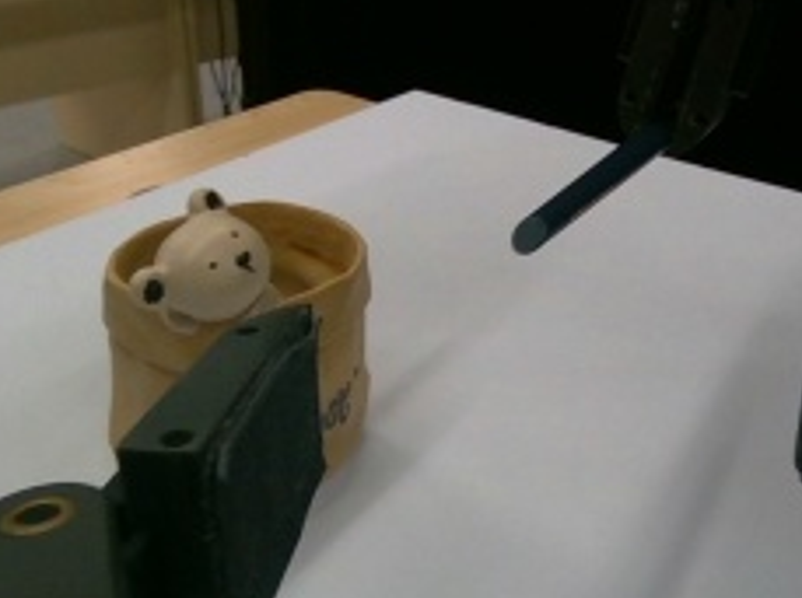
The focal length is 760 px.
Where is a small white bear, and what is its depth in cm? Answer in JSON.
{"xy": [204, 281], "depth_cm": 18.1}
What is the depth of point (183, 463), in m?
0.07
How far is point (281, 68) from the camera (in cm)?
151.3
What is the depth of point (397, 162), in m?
0.50
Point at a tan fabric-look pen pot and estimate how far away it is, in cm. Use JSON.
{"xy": [320, 250], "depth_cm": 25.8}
